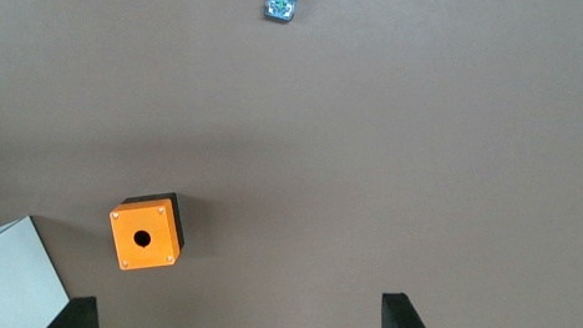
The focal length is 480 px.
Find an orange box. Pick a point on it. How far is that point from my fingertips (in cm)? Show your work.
Where the fingertips would meet: at (240, 303), depth ≈ 16.4 cm
Orange box: at (146, 222), depth ≈ 60.0 cm
Forward = object depth − fingertip depth = 60.0 − 16.4 = 43.6 cm
Right of the fingertips ≈ -14.6 cm
Down from the fingertips ≈ 5.8 cm
Total distance = √(forward² + right² + down²) = √(43.6² + (-14.6)² + 5.8²) = 46.3 cm
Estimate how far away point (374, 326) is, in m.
0.68
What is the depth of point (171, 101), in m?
0.64
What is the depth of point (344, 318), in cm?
67.8
